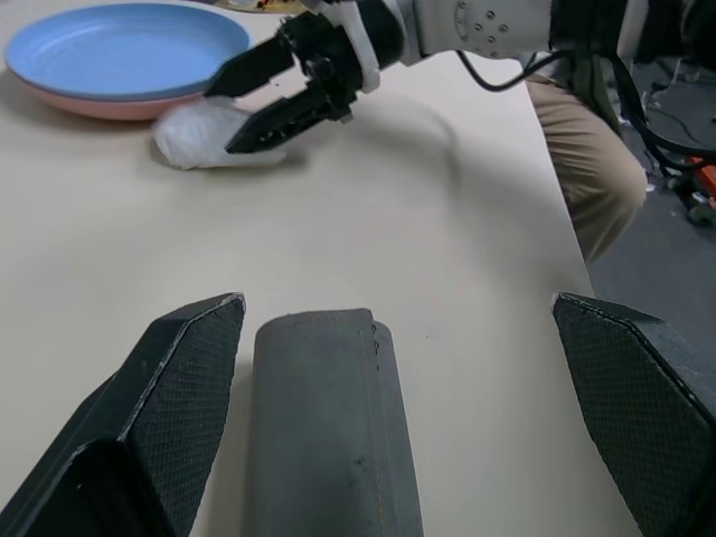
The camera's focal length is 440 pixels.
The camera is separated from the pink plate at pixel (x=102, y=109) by 12.8 in.
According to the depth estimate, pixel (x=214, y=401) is 3.2 in from the camera.
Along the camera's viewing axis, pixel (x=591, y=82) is 36.7 in out.
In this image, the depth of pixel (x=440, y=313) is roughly 9.6 in.
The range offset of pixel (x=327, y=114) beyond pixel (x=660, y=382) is 9.2 in.
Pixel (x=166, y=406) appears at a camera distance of 2.6 in.
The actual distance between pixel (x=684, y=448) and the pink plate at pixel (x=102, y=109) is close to 14.9 in.
